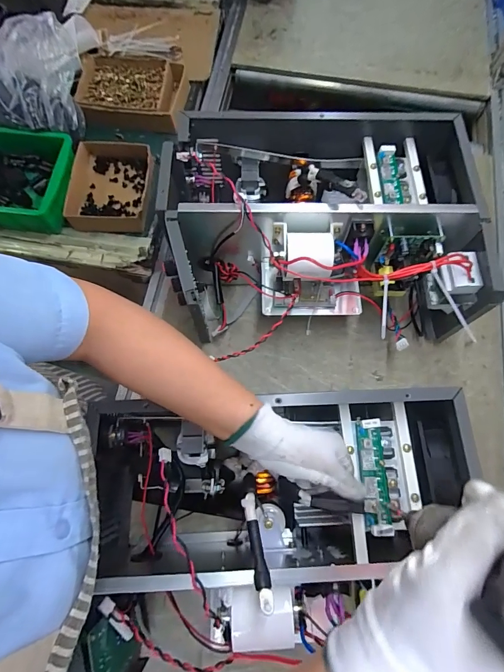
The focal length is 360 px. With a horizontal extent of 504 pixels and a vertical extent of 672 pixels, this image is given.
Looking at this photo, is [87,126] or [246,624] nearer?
[246,624]

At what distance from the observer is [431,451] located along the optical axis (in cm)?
43.1

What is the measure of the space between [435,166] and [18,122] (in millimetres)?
737

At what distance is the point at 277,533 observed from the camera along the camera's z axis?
471 mm

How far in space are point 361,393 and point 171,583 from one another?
267mm

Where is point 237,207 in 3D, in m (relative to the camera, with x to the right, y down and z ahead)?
(-0.019, -0.170, 0.475)

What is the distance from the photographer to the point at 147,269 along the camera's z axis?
2.188 feet

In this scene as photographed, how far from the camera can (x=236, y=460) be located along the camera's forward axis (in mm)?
554

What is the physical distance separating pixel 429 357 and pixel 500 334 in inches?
5.47

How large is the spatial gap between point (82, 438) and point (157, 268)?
17.59 inches

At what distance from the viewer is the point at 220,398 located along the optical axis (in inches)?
13.34

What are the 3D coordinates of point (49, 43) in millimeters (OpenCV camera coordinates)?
(-366, -530, 654)

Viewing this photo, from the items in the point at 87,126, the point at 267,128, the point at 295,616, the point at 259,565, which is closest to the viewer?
the point at 259,565

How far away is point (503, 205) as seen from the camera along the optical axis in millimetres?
732

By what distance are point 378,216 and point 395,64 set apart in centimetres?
65.0

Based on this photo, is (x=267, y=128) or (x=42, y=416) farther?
(x=267, y=128)

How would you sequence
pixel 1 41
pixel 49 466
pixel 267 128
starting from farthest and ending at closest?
pixel 1 41
pixel 267 128
pixel 49 466

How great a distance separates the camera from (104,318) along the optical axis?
0.31 metres

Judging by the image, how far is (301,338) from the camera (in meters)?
0.63

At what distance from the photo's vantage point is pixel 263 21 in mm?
894

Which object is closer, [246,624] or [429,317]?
[246,624]

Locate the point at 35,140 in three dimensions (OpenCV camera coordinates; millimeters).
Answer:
(-413, -373, 692)

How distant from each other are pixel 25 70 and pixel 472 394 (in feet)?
3.16
